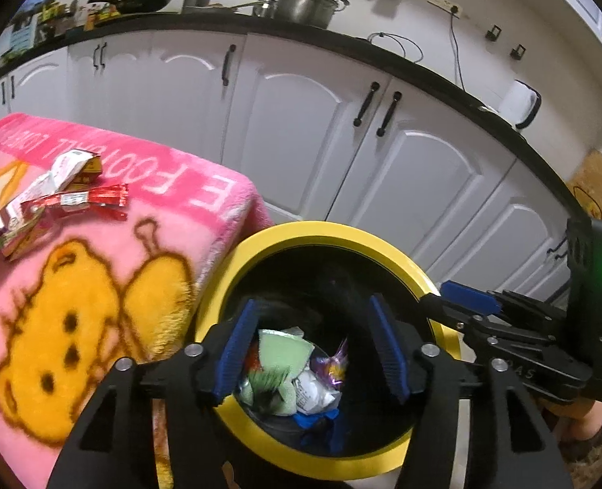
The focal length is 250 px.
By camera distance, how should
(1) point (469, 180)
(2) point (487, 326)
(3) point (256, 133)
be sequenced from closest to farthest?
(2) point (487, 326) → (1) point (469, 180) → (3) point (256, 133)

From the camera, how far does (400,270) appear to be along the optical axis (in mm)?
289

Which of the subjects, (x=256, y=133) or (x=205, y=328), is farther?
(x=256, y=133)

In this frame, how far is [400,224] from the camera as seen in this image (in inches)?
27.76

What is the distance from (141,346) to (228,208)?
13.6 centimetres

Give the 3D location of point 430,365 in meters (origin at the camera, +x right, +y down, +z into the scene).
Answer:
(0.042, 0.040, 0.066)

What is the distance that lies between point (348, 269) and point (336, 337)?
14.6 cm

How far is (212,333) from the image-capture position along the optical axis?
89 mm

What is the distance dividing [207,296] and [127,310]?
7.8 cm

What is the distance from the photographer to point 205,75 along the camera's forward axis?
572 millimetres

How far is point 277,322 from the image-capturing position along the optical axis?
0.401 metres

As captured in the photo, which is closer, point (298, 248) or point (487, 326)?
point (487, 326)

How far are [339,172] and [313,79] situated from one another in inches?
10.49

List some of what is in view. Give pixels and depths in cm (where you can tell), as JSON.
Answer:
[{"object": "purple wrapper", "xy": [334, 361], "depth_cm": 35.9}, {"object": "pink blanket", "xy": [108, 309], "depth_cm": 11.5}, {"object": "small carton", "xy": [15, 233]}]

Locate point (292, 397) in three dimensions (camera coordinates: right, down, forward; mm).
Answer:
(-14, 228, 319)

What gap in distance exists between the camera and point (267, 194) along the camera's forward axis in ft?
2.617

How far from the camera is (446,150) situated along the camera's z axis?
1.685ft

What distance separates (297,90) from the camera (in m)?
0.546
